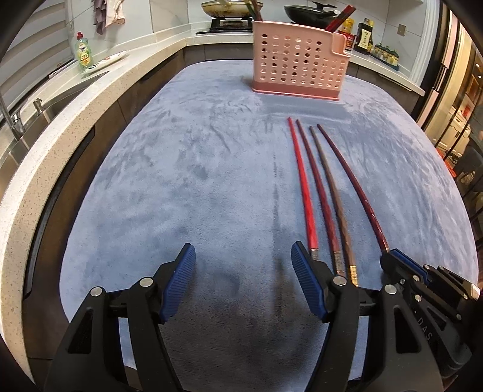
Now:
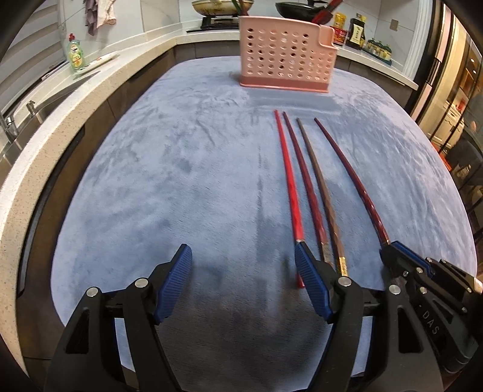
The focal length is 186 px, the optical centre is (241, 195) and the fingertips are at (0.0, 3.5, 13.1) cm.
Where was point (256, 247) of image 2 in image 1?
[272, 255]
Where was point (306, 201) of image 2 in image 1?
[320, 211]
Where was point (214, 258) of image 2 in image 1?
[231, 266]
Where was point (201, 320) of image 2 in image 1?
[218, 326]
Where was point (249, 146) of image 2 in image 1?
[264, 154]
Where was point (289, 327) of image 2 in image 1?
[302, 332]
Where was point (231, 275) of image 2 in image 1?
[248, 282]
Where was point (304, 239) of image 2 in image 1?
[318, 248]
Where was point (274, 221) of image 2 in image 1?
[290, 230]
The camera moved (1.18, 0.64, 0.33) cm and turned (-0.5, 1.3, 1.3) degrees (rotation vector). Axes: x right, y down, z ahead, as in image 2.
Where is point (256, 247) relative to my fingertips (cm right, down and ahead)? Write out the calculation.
Same point in image 1: (272, 255)
Lens distortion: too large to triangulate
Estimated depth ≈ 14.8 cm
Right of the camera = (x − centre x) × depth ÷ focal length = (256 − 241) × 14.8 ÷ 186 = 1.2 cm
Down from the camera = (y − centre y) × depth ÷ focal length = (247 − 195) × 14.8 ÷ 186 = 4.1 cm
Offset = (right, down, depth) − fingertips = (1.2, 4.1, 14.8) − (0.0, 3.5, 13.1) = (1.2, 0.6, 1.7) cm
Between the fingers? maybe
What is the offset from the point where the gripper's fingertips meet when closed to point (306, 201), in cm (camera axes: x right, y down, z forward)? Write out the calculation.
Same point in image 1: (320, 211)
Lens distortion: small
Corrected for the turn = (320, 211) rotated by (0.5, -1.3, -1.3) degrees = (315, 207)
Shift in x = 315 − 306 = 9 px, too small to triangulate
Estimated depth ≈ 17.2 cm
Right of the camera ≈ 6.2 cm
Down from the camera ≈ 0.6 cm
Offset = (right, down, depth) − fingertips = (6.2, 0.6, 17.2) − (0.0, 3.5, 13.1) = (6.2, -2.9, 4.1) cm
Between the fingers? no
